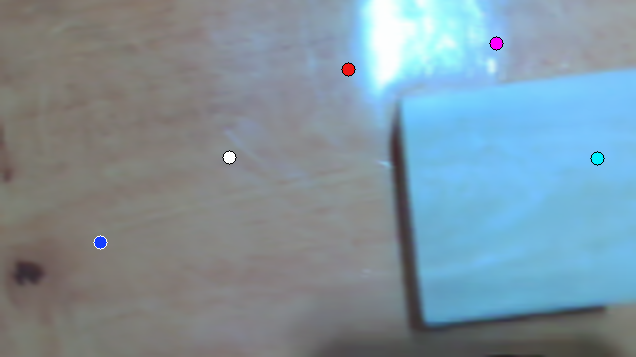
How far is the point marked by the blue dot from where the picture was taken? 28.1 cm.
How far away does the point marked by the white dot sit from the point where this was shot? 27.8 cm.
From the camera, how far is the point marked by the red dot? 27.5 cm.
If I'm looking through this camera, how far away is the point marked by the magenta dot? 27.2 cm.
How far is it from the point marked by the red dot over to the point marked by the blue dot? 9.5 cm.
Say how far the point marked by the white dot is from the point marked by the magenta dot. 9.1 cm.
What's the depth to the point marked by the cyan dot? 21.2 cm.
